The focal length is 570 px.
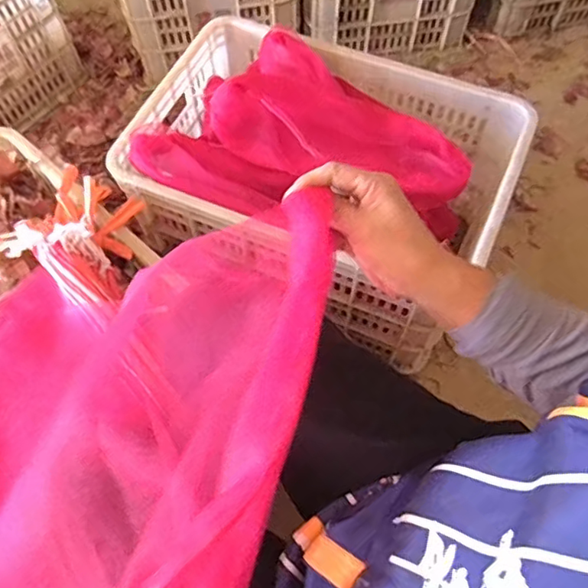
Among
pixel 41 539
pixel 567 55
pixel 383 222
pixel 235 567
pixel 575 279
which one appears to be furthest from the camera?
pixel 567 55

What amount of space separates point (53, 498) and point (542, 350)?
40.8 centimetres

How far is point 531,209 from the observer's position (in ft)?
3.543

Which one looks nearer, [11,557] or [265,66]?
[11,557]

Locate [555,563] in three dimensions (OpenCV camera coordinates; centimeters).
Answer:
(11.1, 11.5, 25.1)

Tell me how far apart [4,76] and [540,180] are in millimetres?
1066

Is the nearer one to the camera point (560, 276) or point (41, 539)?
point (41, 539)

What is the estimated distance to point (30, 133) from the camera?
119.7 centimetres

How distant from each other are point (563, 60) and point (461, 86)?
54.7cm

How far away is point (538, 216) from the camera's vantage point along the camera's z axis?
3.524ft

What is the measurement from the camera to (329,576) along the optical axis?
443mm

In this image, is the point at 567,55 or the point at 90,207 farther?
the point at 567,55

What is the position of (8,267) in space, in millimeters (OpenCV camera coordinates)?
(-367, -35, 707)

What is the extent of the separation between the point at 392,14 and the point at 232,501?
1090 mm

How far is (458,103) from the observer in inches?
33.92

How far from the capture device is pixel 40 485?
1.526ft

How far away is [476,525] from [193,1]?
3.489 feet

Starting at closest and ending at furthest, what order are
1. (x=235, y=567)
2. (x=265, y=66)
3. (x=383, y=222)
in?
(x=235, y=567)
(x=383, y=222)
(x=265, y=66)

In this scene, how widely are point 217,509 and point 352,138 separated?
579mm

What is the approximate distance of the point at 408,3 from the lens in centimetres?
114.1

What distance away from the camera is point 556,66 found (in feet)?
4.014

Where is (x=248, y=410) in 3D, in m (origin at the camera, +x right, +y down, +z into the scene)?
(-0.032, 0.078, 0.383)

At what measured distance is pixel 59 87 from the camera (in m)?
1.199
